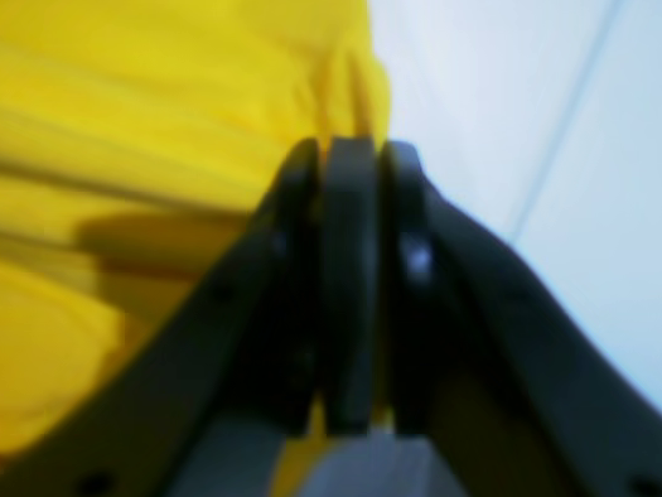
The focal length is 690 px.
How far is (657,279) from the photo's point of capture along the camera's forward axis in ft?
0.651

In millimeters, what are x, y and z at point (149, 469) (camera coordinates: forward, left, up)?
(60, 15, -19)

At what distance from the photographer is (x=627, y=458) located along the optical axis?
2.30 inches

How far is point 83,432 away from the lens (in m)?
0.065

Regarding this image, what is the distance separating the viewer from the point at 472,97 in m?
0.192

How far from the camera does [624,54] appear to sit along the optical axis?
0.197 meters

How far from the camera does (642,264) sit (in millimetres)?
198

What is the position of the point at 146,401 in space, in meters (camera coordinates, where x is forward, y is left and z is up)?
(0.069, 0.018, -0.015)

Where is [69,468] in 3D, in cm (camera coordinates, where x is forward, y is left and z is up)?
(6.1, 2.2, -1.9)

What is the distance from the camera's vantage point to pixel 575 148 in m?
0.196

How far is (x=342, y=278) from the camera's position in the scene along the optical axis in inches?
3.68

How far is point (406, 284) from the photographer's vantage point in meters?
0.091
